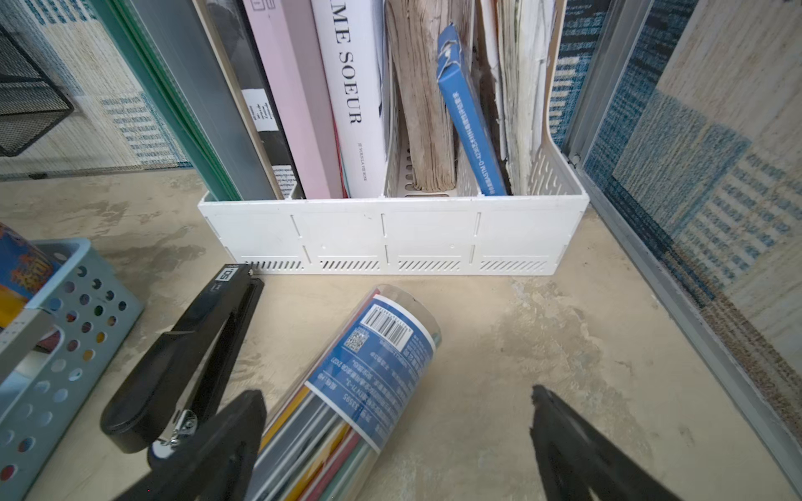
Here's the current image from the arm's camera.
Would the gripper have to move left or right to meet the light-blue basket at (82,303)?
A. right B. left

B.

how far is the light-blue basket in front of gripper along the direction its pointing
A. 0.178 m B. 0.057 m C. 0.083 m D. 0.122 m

D.

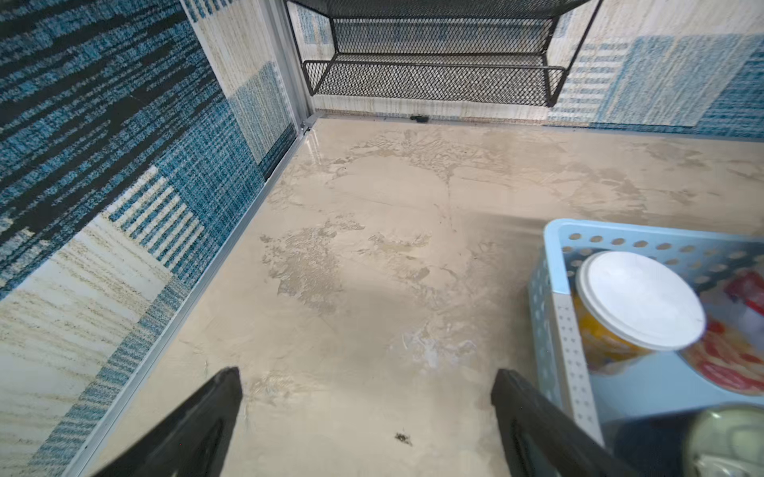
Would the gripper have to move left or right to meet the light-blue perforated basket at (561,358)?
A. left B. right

B.

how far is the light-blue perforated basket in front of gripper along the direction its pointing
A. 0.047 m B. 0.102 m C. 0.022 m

A.

